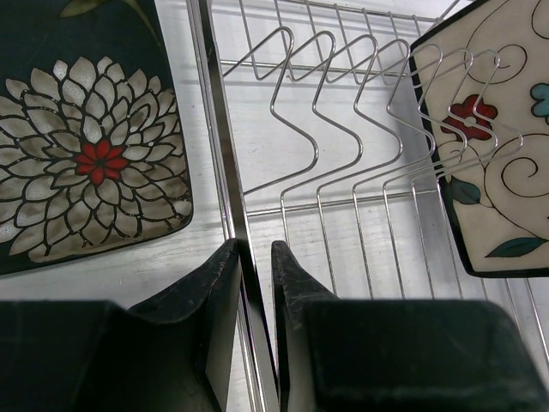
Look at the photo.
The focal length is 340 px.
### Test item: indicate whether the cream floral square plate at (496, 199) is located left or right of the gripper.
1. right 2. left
1

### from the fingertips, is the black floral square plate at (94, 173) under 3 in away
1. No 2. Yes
1

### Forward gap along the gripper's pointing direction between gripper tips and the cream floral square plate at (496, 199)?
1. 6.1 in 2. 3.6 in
2

